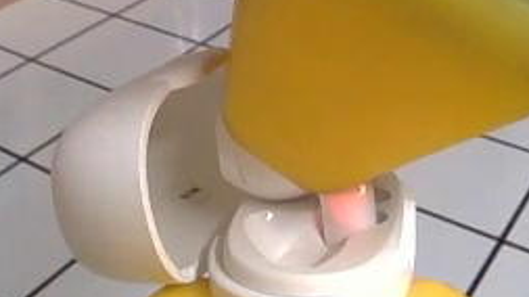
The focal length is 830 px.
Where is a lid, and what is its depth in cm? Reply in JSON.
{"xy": [145, 199], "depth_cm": 8.0}
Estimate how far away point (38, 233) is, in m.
0.49
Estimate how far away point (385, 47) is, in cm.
7.1
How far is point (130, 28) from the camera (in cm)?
73.4
